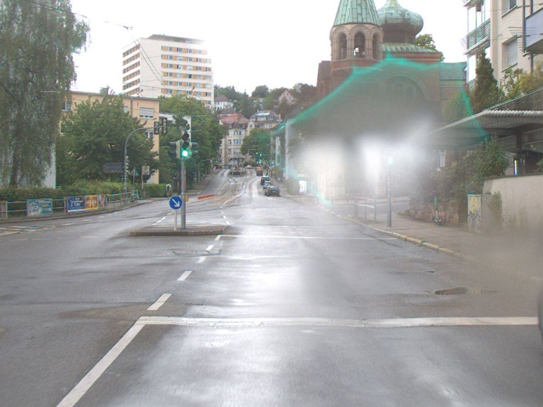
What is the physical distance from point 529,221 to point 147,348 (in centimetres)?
1588

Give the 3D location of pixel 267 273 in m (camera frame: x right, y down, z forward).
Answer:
(-0.07, 1.14, 13.00)

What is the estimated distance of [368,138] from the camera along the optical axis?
70505mm

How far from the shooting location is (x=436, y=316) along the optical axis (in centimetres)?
880

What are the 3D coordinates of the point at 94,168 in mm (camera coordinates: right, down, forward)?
(-17637, -3365, 75860)

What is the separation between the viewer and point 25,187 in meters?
48.4

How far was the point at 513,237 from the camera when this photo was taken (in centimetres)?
2038

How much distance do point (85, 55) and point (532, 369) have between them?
50.1 meters

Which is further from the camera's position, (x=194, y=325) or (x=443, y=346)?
(x=194, y=325)

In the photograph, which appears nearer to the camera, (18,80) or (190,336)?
(190,336)

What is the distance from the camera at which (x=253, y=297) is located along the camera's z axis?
10.5 meters

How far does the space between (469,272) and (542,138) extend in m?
15.5

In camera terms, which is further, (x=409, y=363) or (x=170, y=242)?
(x=170, y=242)

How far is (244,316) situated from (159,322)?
106 centimetres

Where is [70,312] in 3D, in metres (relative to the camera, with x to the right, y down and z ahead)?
(-2.35, 1.21, 8.94)

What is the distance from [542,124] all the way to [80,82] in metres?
30.2

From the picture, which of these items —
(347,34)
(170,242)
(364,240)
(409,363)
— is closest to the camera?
(409,363)

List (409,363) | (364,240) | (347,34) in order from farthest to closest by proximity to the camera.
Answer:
(347,34), (364,240), (409,363)

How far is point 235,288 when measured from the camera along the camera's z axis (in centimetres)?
1100

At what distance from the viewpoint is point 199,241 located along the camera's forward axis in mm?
20140

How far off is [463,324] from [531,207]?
513 inches

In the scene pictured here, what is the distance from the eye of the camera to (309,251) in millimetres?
17548

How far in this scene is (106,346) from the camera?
7.09 m
